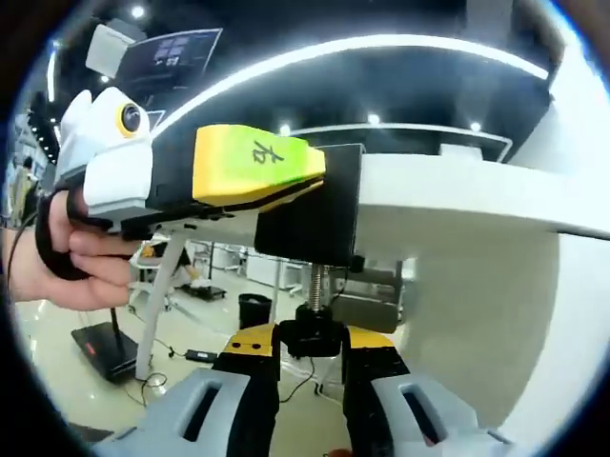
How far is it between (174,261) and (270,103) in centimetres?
317.5

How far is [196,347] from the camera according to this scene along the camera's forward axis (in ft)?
2.914

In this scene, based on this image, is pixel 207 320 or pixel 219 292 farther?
pixel 219 292

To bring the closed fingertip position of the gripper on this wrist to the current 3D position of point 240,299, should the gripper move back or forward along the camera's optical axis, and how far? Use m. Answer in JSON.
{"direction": "forward", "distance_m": 1.205}

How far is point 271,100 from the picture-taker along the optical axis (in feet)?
9.010

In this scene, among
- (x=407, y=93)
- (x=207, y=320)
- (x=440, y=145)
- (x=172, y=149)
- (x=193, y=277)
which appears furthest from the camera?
(x=440, y=145)

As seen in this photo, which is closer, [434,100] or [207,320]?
[207,320]

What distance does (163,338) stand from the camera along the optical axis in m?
0.834

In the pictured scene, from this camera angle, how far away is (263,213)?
3.80 inches

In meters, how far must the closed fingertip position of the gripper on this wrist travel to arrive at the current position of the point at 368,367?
0.064

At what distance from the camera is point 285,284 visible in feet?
10.137

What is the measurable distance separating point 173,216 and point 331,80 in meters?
2.994

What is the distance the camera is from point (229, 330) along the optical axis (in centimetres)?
125.1

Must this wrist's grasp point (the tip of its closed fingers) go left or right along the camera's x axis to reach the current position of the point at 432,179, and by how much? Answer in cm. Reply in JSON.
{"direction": "right", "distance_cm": 3.7}

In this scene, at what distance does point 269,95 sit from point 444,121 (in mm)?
2841

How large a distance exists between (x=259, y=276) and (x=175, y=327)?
2045 millimetres

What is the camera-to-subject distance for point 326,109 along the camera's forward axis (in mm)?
2856

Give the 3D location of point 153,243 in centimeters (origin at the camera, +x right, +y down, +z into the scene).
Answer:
(-122.4, 10.6, 117.5)

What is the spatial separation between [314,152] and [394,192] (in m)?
0.037

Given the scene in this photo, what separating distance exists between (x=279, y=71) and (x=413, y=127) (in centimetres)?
211.9

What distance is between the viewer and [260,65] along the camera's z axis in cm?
164.9

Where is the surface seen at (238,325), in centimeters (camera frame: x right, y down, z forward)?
(-60.4, 76.7, 139.9)

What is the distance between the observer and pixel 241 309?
127.7 cm

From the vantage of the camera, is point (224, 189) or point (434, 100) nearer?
point (224, 189)

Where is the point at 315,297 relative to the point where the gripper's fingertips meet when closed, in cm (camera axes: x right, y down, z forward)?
(-1.0, -1.8, -2.3)

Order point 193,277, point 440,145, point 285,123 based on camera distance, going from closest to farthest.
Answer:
point 193,277
point 440,145
point 285,123

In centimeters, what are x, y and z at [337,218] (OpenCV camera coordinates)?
(1.0, -0.4, 8.1)
